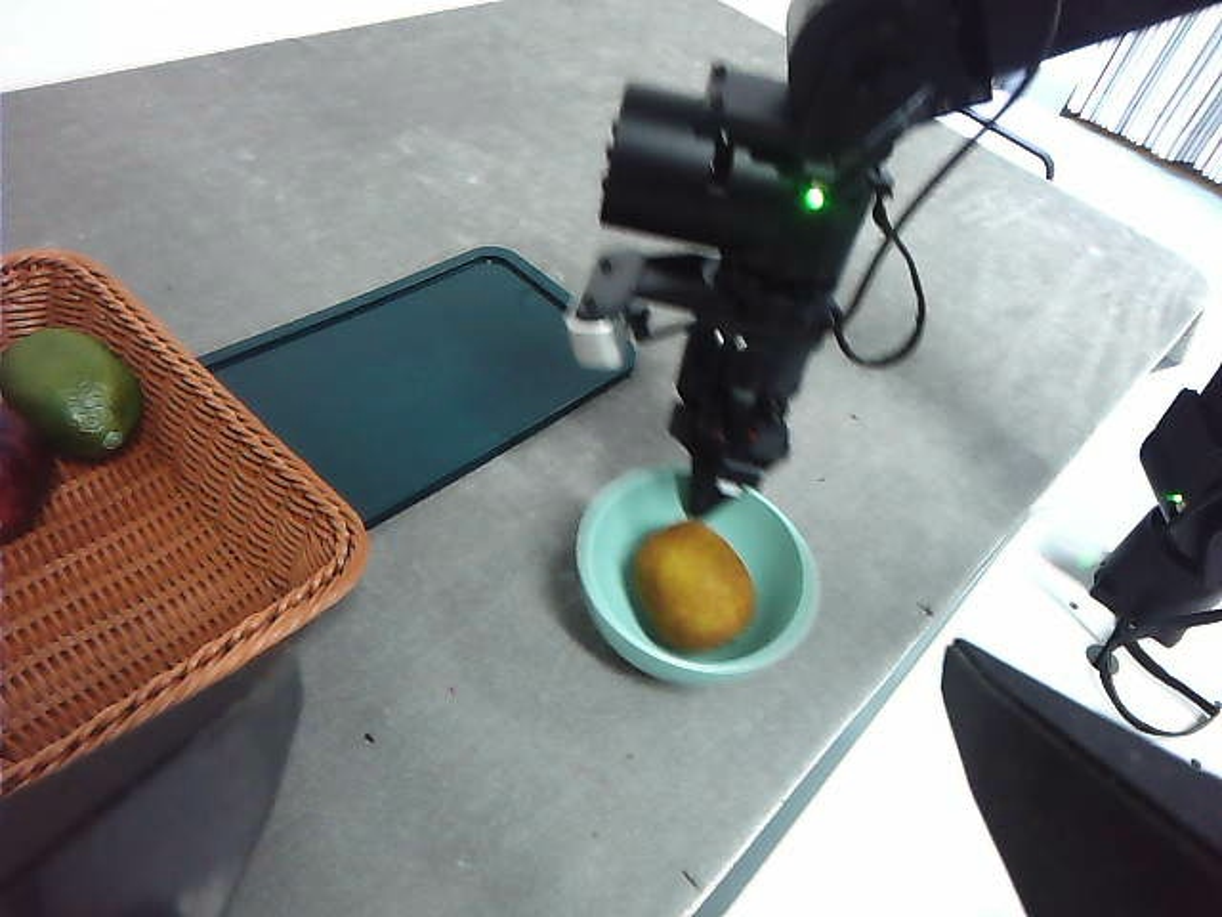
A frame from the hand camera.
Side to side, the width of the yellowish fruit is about 6.0 centimeters.
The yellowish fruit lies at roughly 44.0 centimeters from the camera.
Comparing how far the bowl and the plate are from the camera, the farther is the plate.
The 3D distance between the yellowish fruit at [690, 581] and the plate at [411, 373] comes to 24.0 centimeters.
